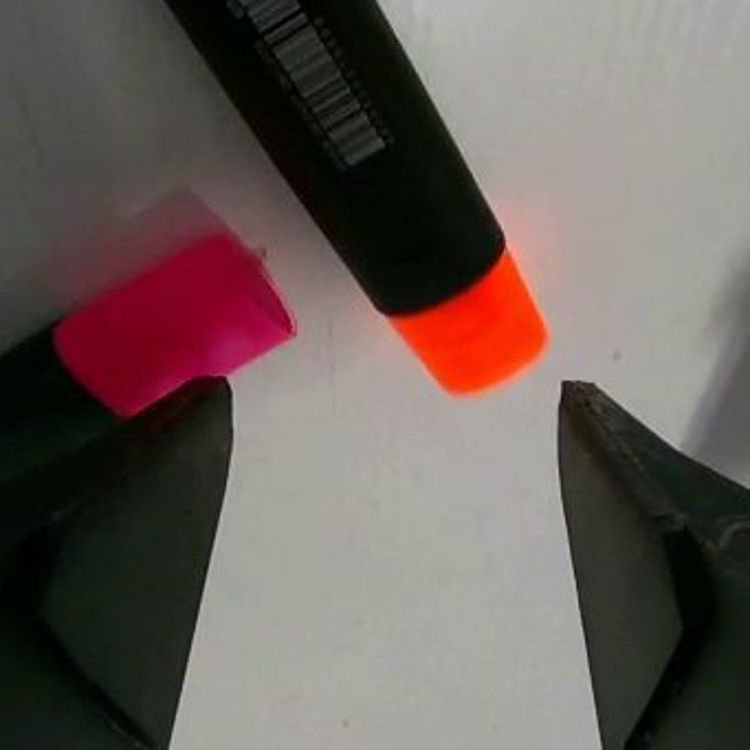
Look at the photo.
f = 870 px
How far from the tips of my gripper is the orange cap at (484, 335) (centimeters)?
Approximately 2.9 centimetres.

